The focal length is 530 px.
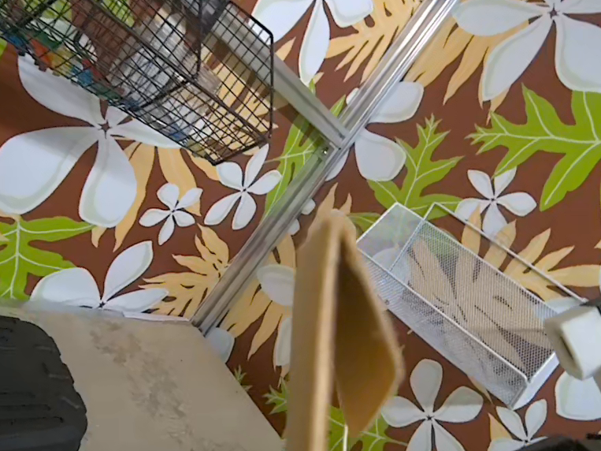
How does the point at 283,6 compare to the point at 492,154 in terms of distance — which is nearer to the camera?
the point at 283,6

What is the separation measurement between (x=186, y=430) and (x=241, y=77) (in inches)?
15.59

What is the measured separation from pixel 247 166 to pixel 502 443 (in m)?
0.498

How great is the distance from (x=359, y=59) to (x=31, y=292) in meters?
0.544

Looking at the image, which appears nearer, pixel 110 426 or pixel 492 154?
pixel 110 426

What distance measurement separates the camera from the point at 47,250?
0.620m

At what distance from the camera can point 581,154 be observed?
709 mm

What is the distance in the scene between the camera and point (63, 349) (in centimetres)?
57.3

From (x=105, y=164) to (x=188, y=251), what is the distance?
0.226 meters

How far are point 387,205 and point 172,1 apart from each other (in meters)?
0.435

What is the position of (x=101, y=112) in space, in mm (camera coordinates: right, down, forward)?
(-212, -110, 572)

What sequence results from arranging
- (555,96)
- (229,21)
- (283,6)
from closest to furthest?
(229,21) < (283,6) < (555,96)

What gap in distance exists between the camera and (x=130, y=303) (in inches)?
30.56

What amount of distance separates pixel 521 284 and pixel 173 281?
0.504 metres

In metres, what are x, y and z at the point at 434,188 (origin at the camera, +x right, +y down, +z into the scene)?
(0.197, -0.048, 0.797)

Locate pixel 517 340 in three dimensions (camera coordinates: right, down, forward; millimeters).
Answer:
(284, 143, 690)

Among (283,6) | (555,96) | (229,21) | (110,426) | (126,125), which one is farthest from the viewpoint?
(555,96)

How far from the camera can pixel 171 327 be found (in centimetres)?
79.3

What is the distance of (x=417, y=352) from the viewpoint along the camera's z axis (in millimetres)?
754

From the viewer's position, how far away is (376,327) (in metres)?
0.094

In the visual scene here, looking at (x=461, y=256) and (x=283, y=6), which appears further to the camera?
(x=461, y=256)

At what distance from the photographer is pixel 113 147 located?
0.605 meters

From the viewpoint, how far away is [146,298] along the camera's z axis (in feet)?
2.610
